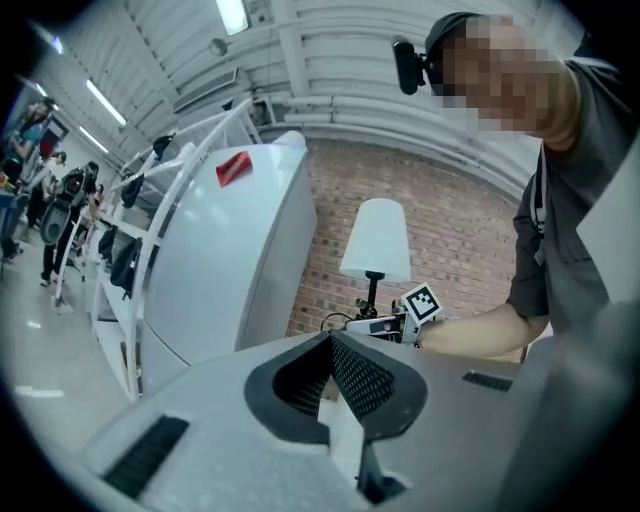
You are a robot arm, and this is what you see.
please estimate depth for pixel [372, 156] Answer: Maybe 1233 millimeters.
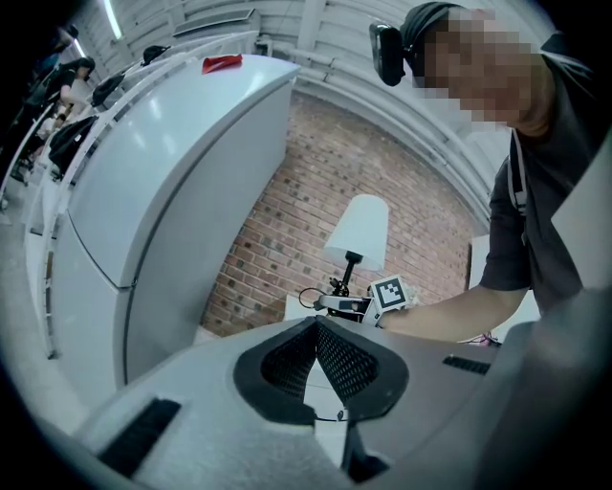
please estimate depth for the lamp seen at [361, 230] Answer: Maybe 306 millimeters.
